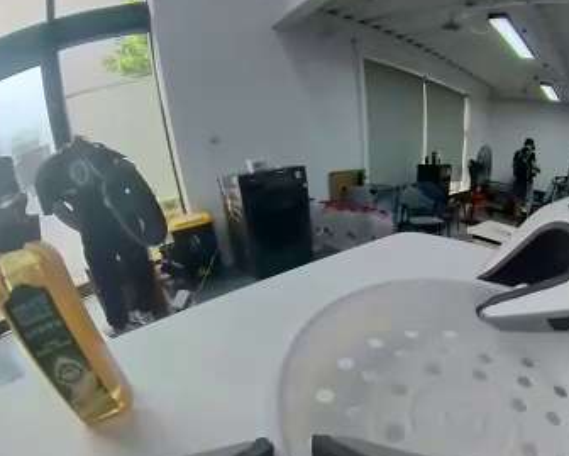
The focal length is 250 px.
1. Give me the range from the camera to the point at column 226, row 311.
0.29 m
2. Give me the range from the camera to the point at column 292, row 321.
0.26 m
3. Give me the range from the camera to the point at column 204, row 214.
2.35 m
4. Give me the range from the camera to the point at column 386, row 78.
3.42 m
5. Give me the range from the camera to the point at column 207, row 228.
2.23 m
